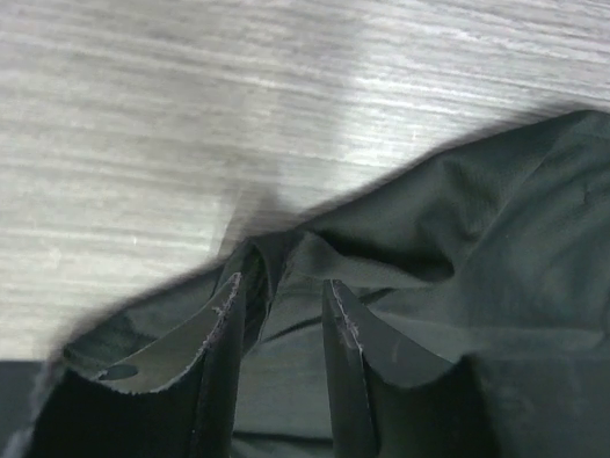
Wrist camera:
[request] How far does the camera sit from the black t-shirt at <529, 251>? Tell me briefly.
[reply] In this image, the depth of the black t-shirt at <529, 251> is roughly 205 millimeters.
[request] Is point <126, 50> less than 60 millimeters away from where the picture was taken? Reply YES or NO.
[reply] NO
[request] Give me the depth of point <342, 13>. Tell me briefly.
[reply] Point <342, 13> is at a depth of 151 millimeters.
